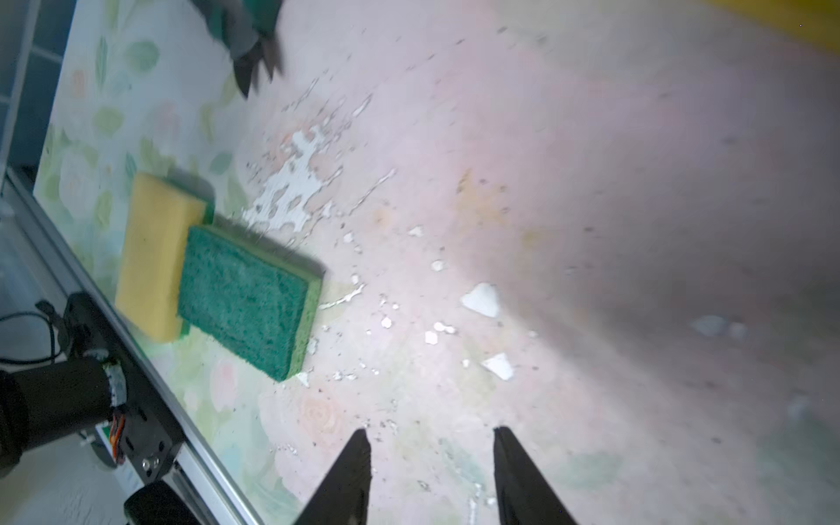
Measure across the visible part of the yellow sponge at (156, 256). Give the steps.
Actual span ≈ 11.8 cm
Edge pixels: (138, 327), (176, 186)
Span in pixels = sqrt((176 - 138)^2 + (327 - 186)^2) = 146 px
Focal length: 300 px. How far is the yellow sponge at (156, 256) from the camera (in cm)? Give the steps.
Depth = focal length * actual span / span in pixels = 300 * 11.8 / 146 = 24.2 cm
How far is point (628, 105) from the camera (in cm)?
13.7
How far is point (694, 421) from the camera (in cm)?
13.5
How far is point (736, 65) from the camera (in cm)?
12.3
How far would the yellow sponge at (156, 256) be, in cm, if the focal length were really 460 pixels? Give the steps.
Depth = focal length * actual span / span in pixels = 460 * 11.8 / 146 = 37.2 cm
